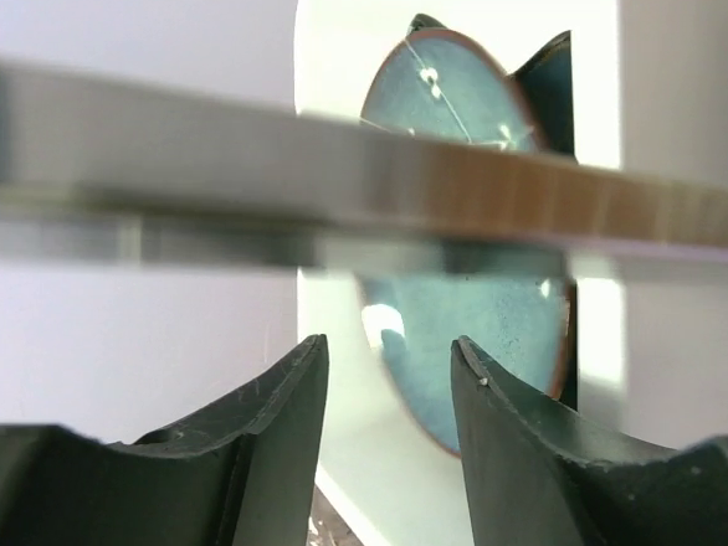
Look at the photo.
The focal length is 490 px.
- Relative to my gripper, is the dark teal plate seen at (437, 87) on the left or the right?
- right
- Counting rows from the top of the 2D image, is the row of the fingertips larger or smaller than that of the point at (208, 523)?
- smaller
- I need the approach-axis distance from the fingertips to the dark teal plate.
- ~14.9 cm
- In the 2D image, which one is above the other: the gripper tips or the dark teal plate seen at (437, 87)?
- the dark teal plate seen at (437, 87)
